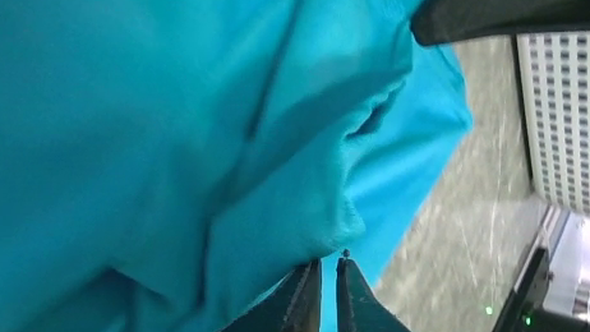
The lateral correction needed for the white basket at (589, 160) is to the right.
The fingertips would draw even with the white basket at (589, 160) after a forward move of 213 mm.
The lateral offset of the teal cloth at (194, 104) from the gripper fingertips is 39 mm to the left.
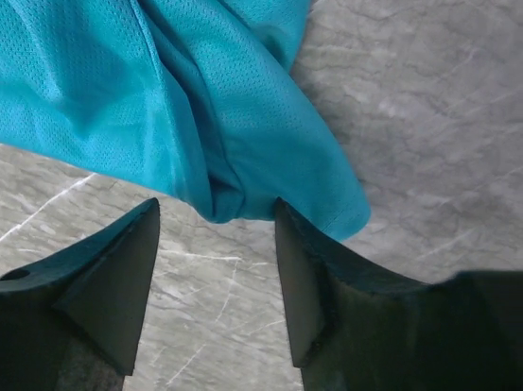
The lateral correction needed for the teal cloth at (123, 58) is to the left.
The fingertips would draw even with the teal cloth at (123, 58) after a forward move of 30 mm.
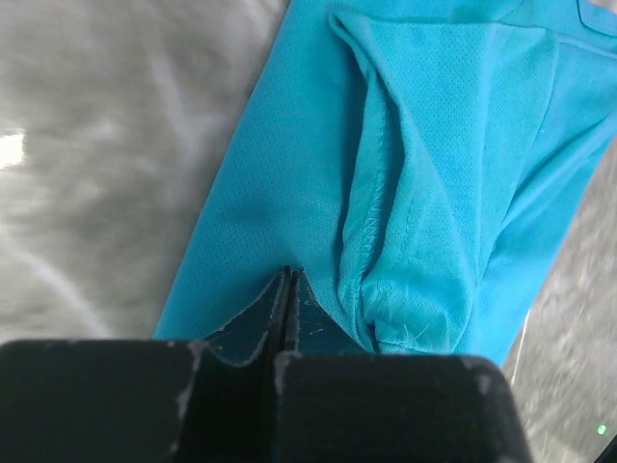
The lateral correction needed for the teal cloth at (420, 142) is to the right.
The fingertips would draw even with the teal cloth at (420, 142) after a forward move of 52 mm.
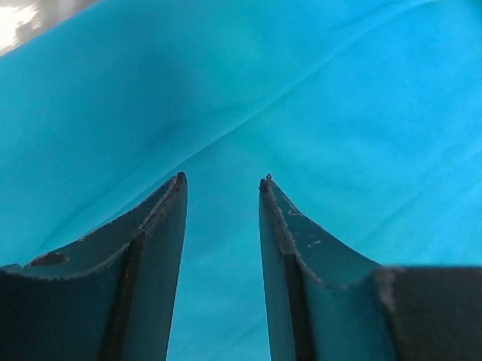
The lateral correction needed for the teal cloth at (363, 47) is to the right.
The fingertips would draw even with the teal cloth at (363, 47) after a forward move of 131 mm.
